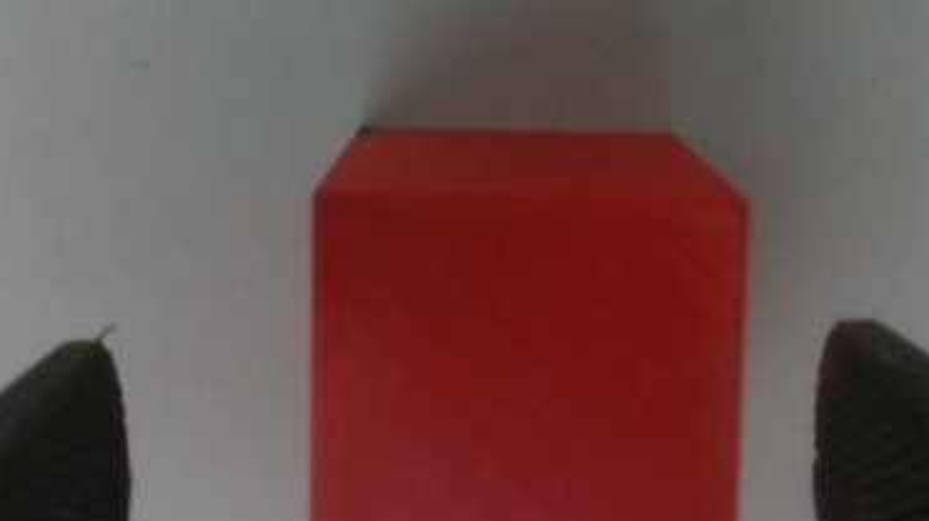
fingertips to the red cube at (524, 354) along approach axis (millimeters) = 14
